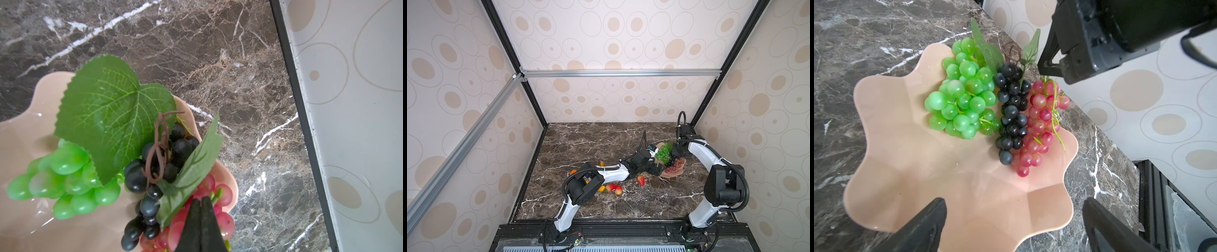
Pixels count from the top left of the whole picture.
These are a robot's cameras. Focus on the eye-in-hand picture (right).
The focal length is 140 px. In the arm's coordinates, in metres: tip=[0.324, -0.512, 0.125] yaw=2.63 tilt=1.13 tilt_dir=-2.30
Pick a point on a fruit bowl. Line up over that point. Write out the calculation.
Fruit bowl: pixel (912, 153)
Spot straight below the gripper: (984, 216)
Error right in the image ≈ -0.084 m
Error up in the image ≈ 0.054 m
Image right, in the arm's axes = (cos(yaw), sin(yaw)) = (cos(2.63), sin(2.63)) = (-0.872, 0.490)
Image up, in the arm's axes = (-sin(yaw), cos(yaw)) = (-0.490, -0.872)
Move = error right × image right + error up × image up = -0.084 × (-0.872, 0.490) + 0.054 × (-0.490, -0.872) = (0.047, -0.088) m
Target = tip + move = (0.324, -0.512) + (0.047, -0.088) = (0.371, -0.600) m
Length of the move = √(0.047² + (-0.088)²) = 0.100 m
Lined up before moving (within 0.02 m)? 0.100 ≥ 0.02, so no
